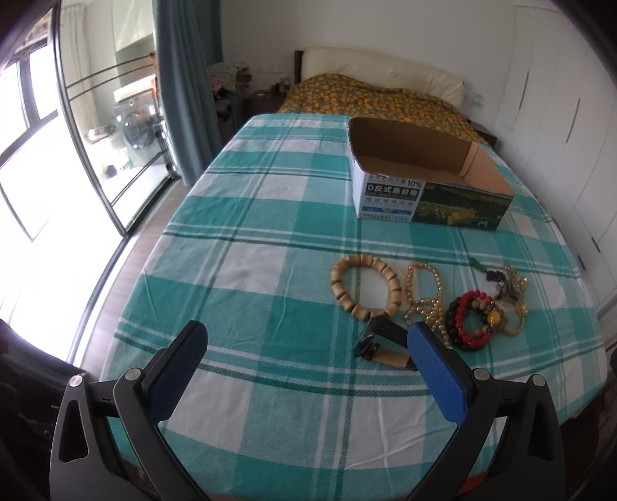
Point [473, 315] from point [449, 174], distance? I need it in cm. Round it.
35
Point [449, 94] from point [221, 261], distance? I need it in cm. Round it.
264
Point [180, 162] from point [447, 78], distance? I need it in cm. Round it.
257
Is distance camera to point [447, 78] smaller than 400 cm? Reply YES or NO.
YES
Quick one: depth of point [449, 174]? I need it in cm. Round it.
45
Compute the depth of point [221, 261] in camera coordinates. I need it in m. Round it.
0.29
